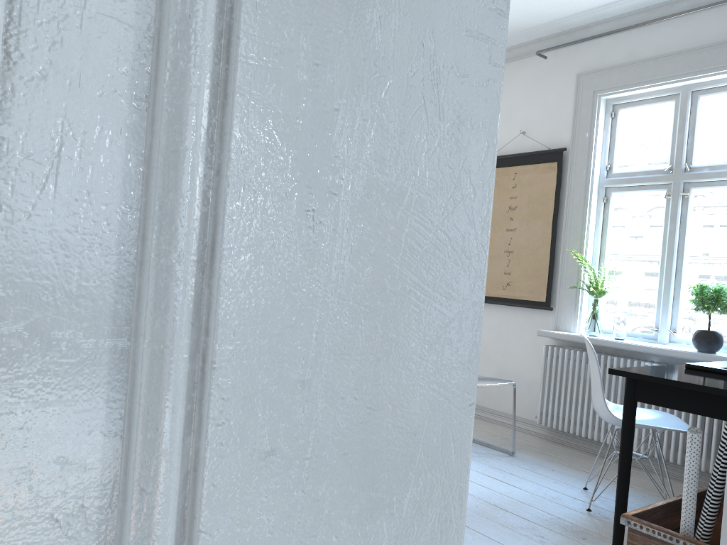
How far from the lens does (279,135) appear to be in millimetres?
198

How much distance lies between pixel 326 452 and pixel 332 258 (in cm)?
7

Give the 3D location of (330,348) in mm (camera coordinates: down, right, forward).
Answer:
(22, -11, 216)

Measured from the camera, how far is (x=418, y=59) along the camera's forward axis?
23 cm

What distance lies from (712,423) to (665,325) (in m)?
0.66

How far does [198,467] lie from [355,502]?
0.06 m

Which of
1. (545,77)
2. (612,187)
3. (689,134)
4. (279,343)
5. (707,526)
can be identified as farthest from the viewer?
(545,77)

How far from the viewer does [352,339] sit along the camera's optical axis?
22 cm

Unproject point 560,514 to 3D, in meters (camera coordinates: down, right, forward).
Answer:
(1.06, 0.91, 2.91)

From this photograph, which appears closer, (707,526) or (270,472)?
(270,472)

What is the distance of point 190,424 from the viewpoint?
0.19 m

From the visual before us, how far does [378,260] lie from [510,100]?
16.2ft

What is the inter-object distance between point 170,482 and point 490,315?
4.79 m

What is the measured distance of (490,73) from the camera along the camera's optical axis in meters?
0.26

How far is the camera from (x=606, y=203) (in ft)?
13.9

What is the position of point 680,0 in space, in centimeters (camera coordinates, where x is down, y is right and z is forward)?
(-169, 188, 374)

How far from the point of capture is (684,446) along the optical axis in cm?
356

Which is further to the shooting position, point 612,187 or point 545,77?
point 545,77

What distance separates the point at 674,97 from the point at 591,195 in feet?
2.50

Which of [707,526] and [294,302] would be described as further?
[707,526]

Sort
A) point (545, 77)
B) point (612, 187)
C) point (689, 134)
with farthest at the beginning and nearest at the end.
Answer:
1. point (545, 77)
2. point (612, 187)
3. point (689, 134)

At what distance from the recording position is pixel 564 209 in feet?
14.3

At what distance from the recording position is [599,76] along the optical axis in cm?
421
